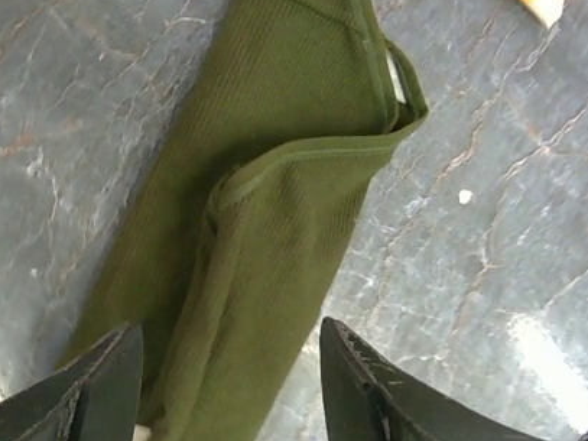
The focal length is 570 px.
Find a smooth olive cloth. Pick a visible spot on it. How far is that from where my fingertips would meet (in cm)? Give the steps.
Where the fingertips would meet: at (229, 333), depth ≈ 14.9 cm
Smooth olive cloth: at (223, 260), depth ≈ 20.9 cm
Forward = object depth − fingertip depth = 20.9 − 14.9 = 6.0 cm
Right of the fingertips ≈ -0.3 cm
Down from the fingertips ≈ -1.9 cm
Total distance = √(forward² + right² + down²) = √(6.0² + (-0.3)² + (-1.9)²) = 6.3 cm
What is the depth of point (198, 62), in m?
0.230
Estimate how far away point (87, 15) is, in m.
0.216
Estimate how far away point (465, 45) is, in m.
0.271
